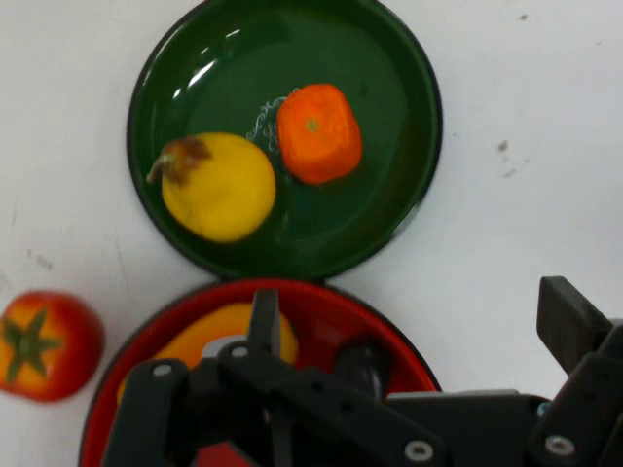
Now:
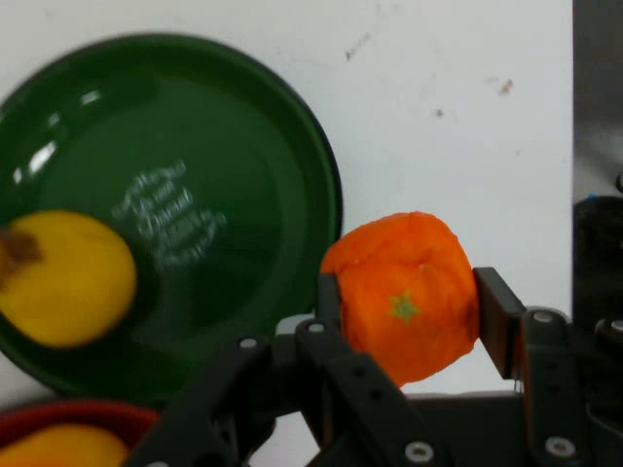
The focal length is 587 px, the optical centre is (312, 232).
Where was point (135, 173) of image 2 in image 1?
[262, 103]
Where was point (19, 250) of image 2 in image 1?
[193, 151]
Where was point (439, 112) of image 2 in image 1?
[524, 16]
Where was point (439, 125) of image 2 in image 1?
[523, 26]
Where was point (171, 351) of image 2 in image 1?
[309, 244]
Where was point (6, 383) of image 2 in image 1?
[177, 282]
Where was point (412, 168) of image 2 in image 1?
[502, 69]
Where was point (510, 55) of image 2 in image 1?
out of view
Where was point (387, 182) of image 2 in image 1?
[481, 83]
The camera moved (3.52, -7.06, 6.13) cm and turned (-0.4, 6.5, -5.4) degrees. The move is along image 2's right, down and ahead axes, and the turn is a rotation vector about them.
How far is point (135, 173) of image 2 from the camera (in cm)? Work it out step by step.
In image 1: (262, 103)
Lens distortion: small
With the camera's turn undone = (262, 103) rotated by (0.4, -6.5, 5.4) degrees = (207, 89)
Shift in y = 89 − 173 = -84 px
Pixels from centre = 89 − 232 = -143 px
Depth = (focal length × move down − pixels from centre × move ahead) / shift = (587 × (-7.06) − (-143) × 6.13) / (-84) = (-4144.22 − (-876.59)) / (-84) = -3267.63 / (-84) = 38.9 cm
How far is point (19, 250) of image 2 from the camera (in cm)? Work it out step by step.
In image 1: (193, 151)
Lens distortion: small
With the camera's turn undone = (193, 151) rotated by (0.4, -6.5, 5.4) degrees = (130, 130)
Shift in y = 130 − 250 = -120 px
Pixels from centre = 130 − 232 = -102 px
Depth = (focal length × move down − pixels from centre × move ahead) / shift = (587 × (-7.06) − (-102) × 6.13) / (-120) = (-4144.22 − (-625.26)) / (-120) = -3518.96 / (-120) = 29.3 cm
